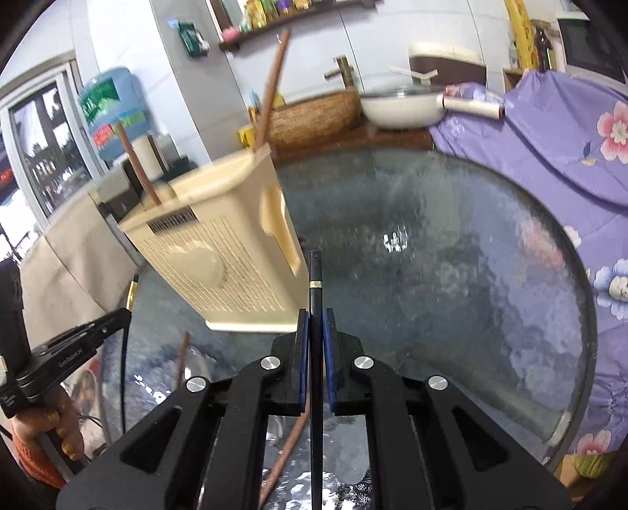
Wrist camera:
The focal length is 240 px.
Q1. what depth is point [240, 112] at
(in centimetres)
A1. approx. 101.1 centimetres

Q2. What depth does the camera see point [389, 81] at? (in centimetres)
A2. approx. 82.1 centimetres

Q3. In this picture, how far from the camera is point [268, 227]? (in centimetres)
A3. approx. 16.1 centimetres

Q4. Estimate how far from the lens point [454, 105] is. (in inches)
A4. approx. 18.9 inches

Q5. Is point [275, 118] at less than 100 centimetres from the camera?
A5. yes

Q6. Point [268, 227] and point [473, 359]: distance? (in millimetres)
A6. approx. 191 millimetres

